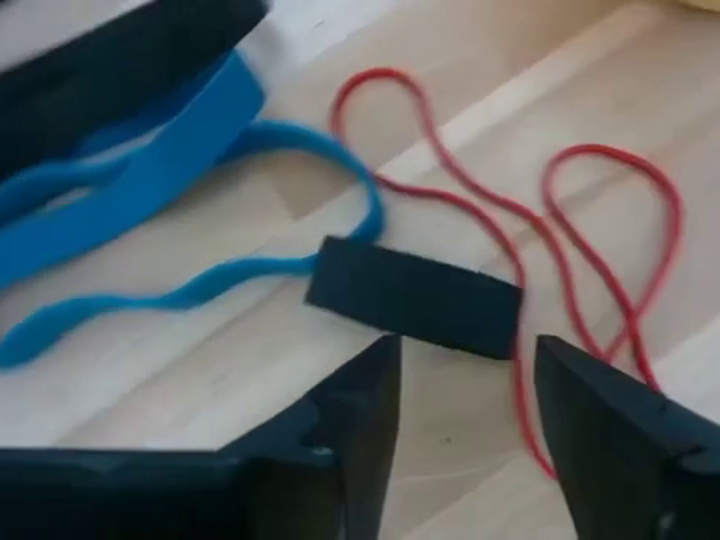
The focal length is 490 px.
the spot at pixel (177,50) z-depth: 156 mm
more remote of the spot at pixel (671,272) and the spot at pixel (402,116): The spot at pixel (402,116)
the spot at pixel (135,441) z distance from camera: 148 mm
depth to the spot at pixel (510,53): 153 mm
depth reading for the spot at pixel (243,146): 159 mm
